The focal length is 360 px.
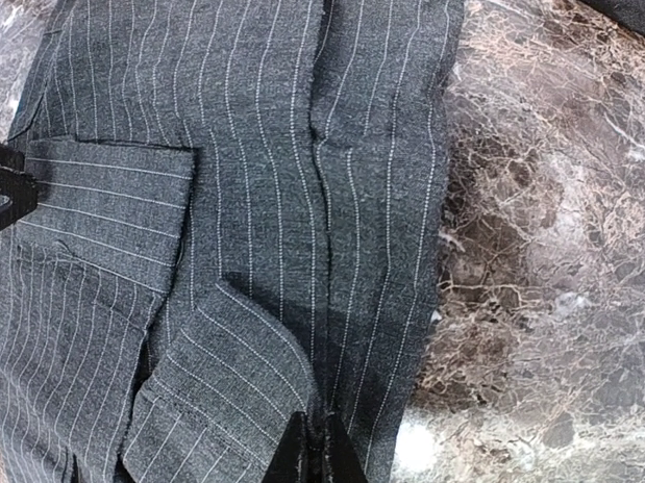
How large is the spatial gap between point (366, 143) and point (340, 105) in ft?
0.065

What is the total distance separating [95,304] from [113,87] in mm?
98

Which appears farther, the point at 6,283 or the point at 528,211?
the point at 6,283

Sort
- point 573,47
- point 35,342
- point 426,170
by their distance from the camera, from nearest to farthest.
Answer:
point 426,170, point 573,47, point 35,342

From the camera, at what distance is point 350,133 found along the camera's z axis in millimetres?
101

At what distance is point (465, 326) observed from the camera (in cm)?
12.1

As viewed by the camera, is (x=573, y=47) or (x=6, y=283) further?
(x=6, y=283)

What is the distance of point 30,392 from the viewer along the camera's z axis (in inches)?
5.14

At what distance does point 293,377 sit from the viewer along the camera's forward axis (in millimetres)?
116

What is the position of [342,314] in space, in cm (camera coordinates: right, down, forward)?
(0.7, 2.6, 12.3)

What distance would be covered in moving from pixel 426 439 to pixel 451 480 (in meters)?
0.025

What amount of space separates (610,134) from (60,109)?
0.827ft

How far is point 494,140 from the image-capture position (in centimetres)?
12.1

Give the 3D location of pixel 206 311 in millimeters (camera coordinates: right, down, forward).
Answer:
(-43, 26, 125)

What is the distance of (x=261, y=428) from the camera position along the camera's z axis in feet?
0.376

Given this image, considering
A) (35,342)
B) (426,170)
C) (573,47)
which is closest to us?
(426,170)

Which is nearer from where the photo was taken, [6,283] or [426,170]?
[426,170]

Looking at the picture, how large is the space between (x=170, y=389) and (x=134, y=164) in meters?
0.090

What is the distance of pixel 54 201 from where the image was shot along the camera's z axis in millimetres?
139

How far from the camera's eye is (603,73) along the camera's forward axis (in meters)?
0.111

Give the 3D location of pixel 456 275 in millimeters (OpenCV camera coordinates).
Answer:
(48, 12, 122)

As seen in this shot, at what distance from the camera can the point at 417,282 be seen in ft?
0.371

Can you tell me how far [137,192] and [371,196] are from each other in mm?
92
